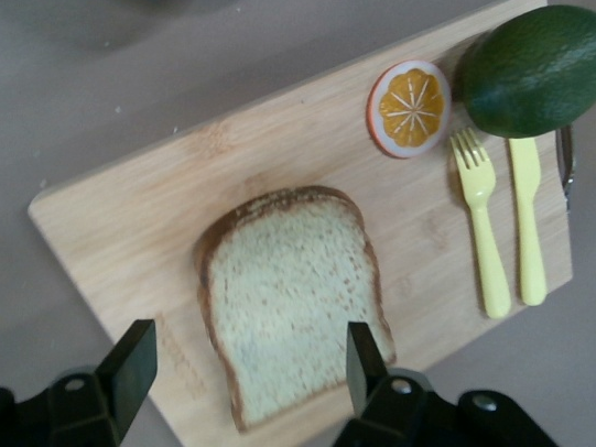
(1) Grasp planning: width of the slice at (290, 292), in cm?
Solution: 10.9 cm.
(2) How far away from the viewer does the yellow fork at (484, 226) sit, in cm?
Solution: 29.9 cm.
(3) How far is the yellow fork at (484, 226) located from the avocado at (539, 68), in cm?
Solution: 12.2 cm.
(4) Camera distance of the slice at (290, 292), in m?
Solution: 0.255 m.
